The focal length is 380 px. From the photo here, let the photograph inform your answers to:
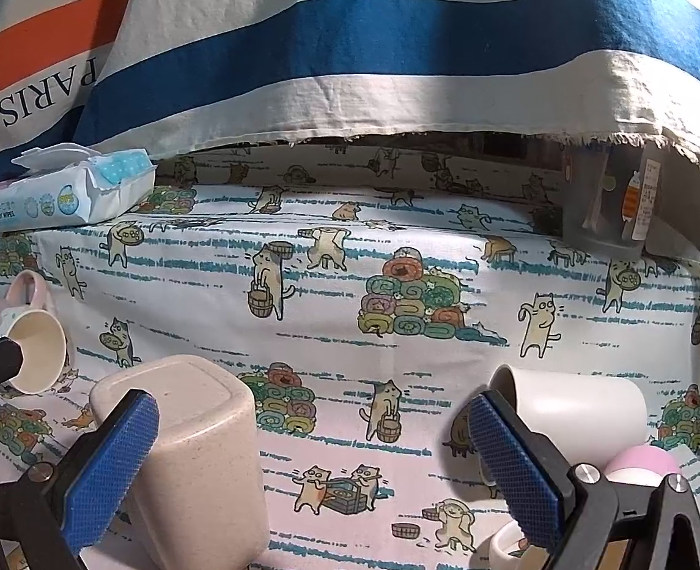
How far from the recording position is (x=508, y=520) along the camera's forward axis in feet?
0.62

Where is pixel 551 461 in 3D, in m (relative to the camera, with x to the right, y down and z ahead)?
(0.048, 0.041, 0.072)

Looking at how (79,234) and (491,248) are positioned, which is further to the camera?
(79,234)

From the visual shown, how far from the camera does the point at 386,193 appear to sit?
342 millimetres

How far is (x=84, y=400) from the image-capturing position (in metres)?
0.26

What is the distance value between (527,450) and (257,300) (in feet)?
0.71

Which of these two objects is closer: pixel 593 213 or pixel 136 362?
pixel 593 213

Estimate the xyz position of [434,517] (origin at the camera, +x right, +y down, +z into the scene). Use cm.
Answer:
(5.5, 14.1, 19.4)

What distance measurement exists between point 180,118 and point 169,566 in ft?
1.18

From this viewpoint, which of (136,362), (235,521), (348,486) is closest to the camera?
(235,521)

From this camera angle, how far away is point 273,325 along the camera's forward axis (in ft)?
0.87

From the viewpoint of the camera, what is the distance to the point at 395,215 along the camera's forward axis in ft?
1.04

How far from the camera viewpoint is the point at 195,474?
0.12 m

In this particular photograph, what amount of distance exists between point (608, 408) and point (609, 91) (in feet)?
0.63

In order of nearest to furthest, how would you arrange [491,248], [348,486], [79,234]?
1. [348,486]
2. [491,248]
3. [79,234]

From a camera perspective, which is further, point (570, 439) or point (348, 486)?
point (348, 486)

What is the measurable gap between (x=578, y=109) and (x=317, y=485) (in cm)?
29.2

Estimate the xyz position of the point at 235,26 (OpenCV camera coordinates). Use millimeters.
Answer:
(-93, -223, 256)

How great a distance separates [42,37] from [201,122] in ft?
0.72

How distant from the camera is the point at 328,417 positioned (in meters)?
0.28

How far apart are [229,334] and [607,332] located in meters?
0.30

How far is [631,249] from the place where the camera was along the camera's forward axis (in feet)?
0.73

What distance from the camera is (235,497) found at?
138 millimetres
